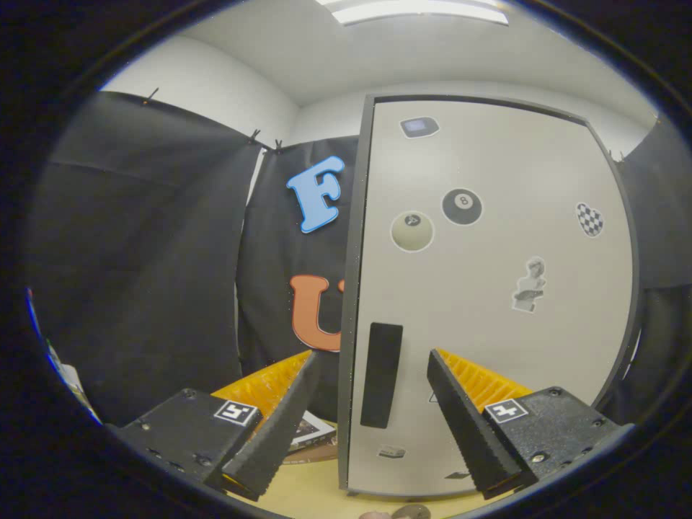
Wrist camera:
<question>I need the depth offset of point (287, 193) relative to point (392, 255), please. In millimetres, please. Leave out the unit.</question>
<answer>784</answer>
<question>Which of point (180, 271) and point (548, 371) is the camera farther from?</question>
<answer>point (180, 271)</answer>
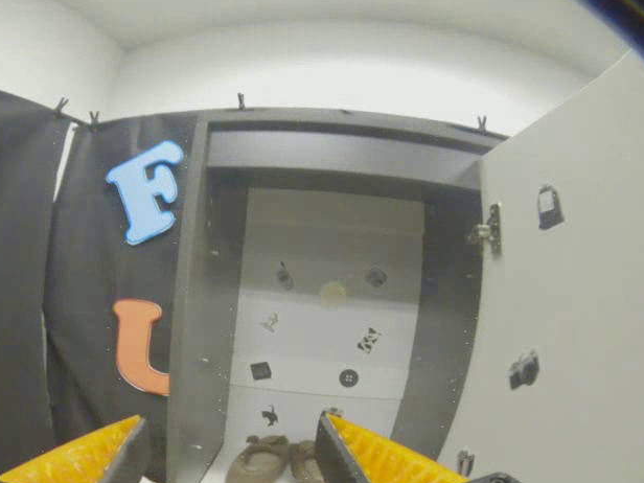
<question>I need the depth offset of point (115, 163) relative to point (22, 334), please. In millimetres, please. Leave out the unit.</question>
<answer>248</answer>
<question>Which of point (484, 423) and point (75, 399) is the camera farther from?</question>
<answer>point (75, 399)</answer>
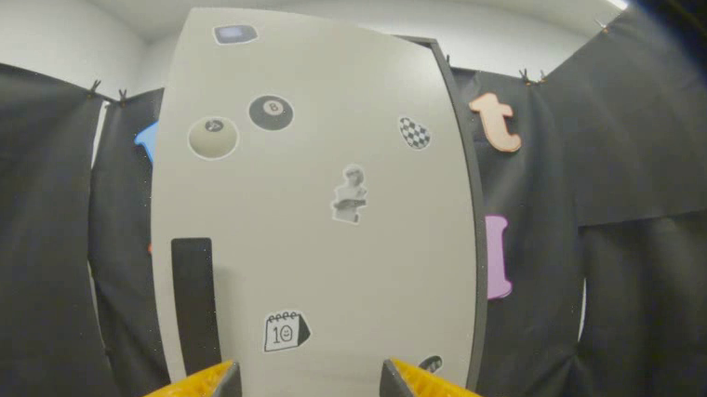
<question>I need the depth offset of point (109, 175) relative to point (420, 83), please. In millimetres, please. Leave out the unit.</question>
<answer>546</answer>
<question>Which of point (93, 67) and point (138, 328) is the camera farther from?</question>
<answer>point (93, 67)</answer>
